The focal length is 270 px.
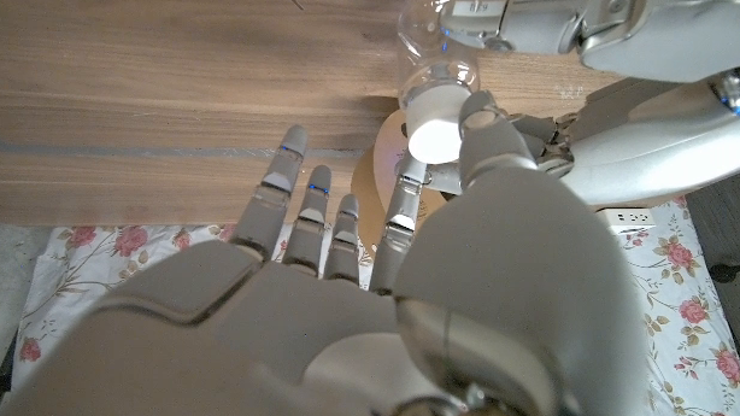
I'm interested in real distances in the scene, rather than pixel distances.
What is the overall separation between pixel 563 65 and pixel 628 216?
0.61 m

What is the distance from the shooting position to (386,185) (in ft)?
0.82

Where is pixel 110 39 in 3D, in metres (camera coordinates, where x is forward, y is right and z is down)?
(0.235, -0.222, -0.133)

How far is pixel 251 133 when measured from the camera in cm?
34.6

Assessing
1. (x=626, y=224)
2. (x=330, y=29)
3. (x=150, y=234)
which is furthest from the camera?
(x=626, y=224)

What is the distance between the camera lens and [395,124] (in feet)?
0.93

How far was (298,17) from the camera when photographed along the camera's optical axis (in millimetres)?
231

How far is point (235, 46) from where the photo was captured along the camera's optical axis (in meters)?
0.25

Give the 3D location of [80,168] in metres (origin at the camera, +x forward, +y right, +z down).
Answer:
(0.379, -0.406, -0.051)

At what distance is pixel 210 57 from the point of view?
255mm

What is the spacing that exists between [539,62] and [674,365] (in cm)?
82.5

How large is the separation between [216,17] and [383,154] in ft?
0.57

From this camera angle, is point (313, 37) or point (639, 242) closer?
point (313, 37)

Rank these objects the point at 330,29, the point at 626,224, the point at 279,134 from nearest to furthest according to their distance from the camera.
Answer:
1. the point at 330,29
2. the point at 279,134
3. the point at 626,224

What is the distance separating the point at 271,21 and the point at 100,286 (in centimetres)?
59.1

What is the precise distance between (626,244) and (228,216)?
1009mm

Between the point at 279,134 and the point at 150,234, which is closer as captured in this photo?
the point at 279,134

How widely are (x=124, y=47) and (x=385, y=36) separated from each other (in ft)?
0.76

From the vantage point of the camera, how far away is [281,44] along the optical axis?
0.821ft

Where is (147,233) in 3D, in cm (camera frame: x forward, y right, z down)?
(56.6, -47.0, 5.0)

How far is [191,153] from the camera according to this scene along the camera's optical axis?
37.2 centimetres

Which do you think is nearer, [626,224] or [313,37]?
[313,37]

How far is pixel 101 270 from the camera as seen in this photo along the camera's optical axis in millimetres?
522
